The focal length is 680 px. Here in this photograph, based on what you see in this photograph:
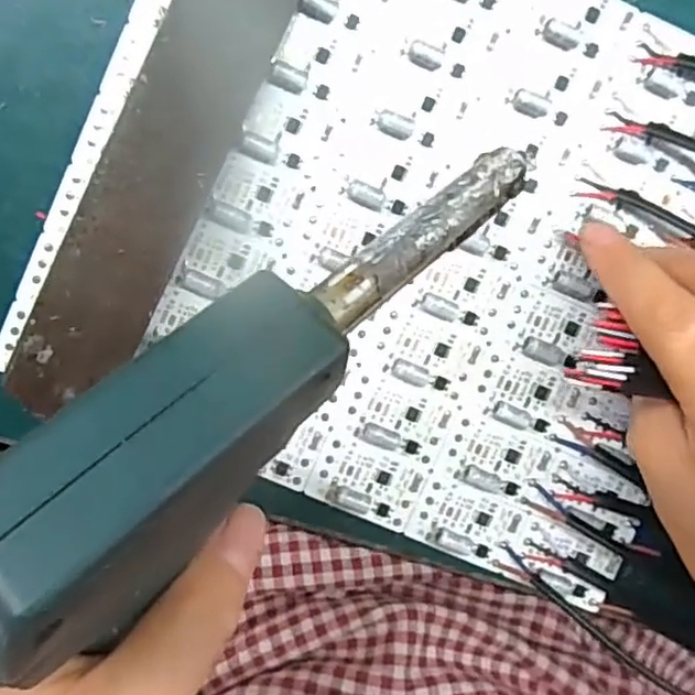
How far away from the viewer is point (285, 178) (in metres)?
0.231

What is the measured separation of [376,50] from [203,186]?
76 mm

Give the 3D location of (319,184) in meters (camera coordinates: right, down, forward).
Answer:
(-0.010, -0.057, 0.233)

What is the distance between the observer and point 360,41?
226 millimetres

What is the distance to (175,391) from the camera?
124 mm

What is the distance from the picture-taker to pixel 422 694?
324 millimetres

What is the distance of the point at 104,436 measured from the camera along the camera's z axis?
0.117 meters

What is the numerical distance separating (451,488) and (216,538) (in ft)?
0.352

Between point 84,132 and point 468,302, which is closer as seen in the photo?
point 84,132

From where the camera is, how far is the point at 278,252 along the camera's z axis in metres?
0.235

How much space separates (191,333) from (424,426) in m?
0.136

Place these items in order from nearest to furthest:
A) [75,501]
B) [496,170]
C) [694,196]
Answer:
[75,501], [496,170], [694,196]

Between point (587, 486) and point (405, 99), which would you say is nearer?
point (405, 99)

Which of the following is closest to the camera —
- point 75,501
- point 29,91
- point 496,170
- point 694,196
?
point 75,501

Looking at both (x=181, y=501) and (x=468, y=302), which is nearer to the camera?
(x=181, y=501)

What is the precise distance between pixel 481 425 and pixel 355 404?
0.153ft

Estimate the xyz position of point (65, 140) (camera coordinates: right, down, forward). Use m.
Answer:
(-0.096, -0.070, 0.220)

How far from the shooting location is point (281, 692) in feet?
1.079

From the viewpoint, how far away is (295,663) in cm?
33.7

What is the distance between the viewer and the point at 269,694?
0.329 m

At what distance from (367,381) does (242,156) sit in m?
0.090

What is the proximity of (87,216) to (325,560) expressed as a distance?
0.216m

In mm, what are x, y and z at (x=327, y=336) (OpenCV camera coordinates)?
(-4, -2, 139)
